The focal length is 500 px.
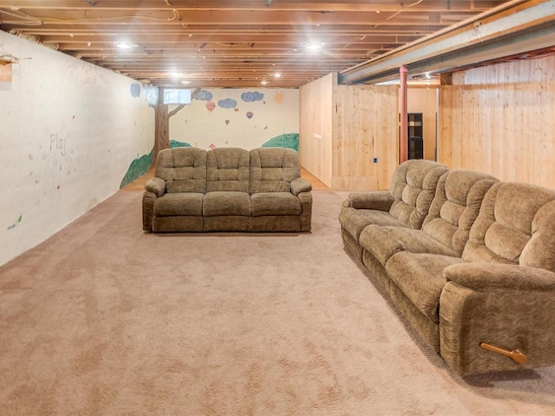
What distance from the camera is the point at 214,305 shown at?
139 inches

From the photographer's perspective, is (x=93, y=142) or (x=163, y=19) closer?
(x=163, y=19)

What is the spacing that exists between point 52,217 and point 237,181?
2173mm

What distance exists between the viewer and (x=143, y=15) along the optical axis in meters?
4.11

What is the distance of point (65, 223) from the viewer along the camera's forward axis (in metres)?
6.02

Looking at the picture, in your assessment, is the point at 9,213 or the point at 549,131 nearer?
the point at 9,213

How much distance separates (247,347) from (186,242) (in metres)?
2.58

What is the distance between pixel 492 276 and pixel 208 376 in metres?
1.47

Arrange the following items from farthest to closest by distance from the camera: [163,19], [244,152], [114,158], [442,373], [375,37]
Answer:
[114,158] → [244,152] → [375,37] → [163,19] → [442,373]

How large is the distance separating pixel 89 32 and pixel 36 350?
320 centimetres

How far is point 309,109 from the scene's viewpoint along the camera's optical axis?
11531 mm

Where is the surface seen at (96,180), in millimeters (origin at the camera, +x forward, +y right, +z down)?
(7376, -2686, -401)

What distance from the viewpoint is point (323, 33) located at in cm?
503

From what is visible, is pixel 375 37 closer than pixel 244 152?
Yes

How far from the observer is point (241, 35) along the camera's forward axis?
518 cm

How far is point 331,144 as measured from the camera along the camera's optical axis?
347 inches

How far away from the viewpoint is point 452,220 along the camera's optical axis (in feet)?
12.0

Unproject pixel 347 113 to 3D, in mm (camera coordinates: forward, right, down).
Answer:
(8723, 1208, -1627)

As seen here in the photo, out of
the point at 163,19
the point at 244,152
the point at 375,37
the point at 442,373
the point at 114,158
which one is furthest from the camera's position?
the point at 114,158

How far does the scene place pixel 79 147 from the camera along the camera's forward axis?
6492 mm

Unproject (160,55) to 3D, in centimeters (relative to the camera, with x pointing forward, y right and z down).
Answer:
(678, -159, -206)

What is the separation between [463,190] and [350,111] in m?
5.36

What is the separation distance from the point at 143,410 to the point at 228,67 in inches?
278
